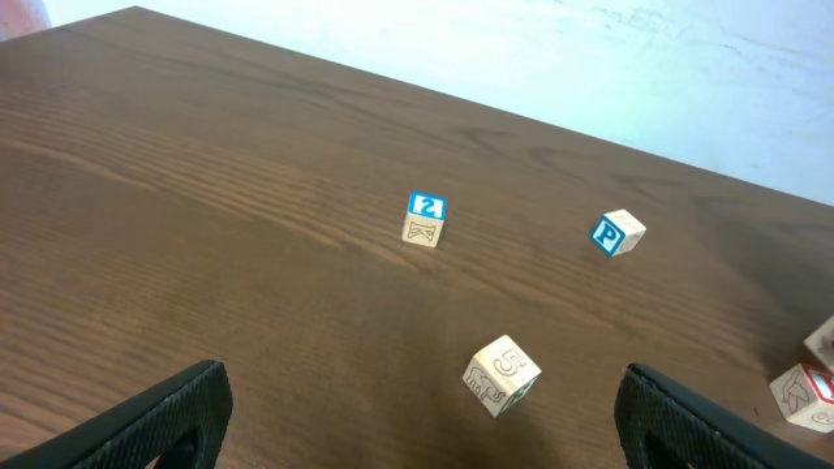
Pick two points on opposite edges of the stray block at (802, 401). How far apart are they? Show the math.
True span ≈ 4.1 cm
Edges: (802, 365), (802, 425)
Span in the image = 425 - 365 = 60 px
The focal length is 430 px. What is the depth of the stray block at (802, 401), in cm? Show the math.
Depth = focal length × true span / span in the image = 430 × 4.1 / 60 = 29.4 cm
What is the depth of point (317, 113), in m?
0.477
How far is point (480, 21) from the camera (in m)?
0.550
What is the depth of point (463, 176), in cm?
43.9
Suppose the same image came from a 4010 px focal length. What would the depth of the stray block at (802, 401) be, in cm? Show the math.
Depth = focal length × true span / span in the image = 4010 × 4.1 / 60 = 274.0 cm
